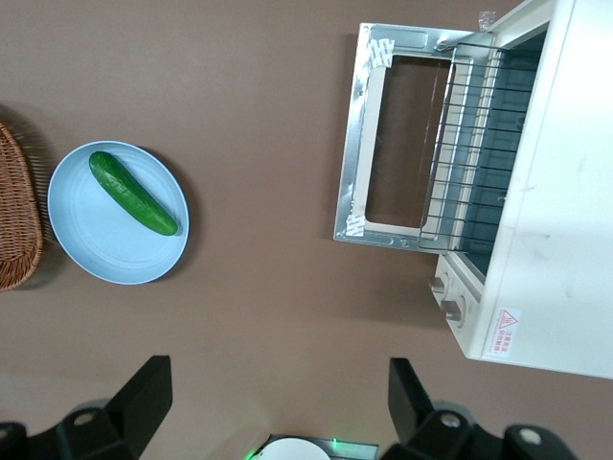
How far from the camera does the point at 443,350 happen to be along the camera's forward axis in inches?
24.20

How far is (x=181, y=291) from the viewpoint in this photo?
62.2 centimetres

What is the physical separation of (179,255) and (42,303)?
0.962 feet

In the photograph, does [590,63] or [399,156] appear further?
[399,156]

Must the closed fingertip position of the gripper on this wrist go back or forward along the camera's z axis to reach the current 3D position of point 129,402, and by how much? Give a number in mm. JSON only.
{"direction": "back", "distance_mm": 50}

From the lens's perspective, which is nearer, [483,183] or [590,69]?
[590,69]

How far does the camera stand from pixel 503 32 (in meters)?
0.431

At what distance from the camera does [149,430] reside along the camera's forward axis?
0.391 ft

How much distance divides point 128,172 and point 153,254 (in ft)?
0.446

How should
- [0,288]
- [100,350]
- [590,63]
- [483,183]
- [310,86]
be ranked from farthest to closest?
[100,350], [0,288], [310,86], [483,183], [590,63]

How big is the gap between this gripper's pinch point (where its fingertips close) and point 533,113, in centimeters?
30.5

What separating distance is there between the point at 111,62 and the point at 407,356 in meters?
0.653

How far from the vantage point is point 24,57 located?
1.775 feet

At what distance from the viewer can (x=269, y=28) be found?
509mm

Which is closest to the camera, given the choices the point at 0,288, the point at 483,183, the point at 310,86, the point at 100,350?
the point at 483,183

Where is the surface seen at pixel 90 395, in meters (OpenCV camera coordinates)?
(-0.417, 0.312, 0.692)

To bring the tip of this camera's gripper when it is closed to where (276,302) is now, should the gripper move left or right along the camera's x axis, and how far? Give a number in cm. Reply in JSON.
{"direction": "left", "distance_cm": 4.8}

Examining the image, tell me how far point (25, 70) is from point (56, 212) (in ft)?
0.701

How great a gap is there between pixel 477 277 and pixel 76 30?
632 mm

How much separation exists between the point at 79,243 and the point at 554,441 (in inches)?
26.29

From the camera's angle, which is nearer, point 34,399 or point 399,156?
point 399,156

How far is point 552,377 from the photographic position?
611 millimetres

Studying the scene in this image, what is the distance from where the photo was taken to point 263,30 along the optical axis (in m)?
0.510

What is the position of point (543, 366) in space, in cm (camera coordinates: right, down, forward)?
(24.1, 14.1, 37.9)

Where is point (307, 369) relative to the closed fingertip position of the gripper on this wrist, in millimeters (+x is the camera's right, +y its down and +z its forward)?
(5, 190, 489)

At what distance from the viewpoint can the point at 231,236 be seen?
0.591 metres

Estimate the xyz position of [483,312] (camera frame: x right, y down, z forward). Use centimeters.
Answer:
(17.4, 8.3, 37.1)
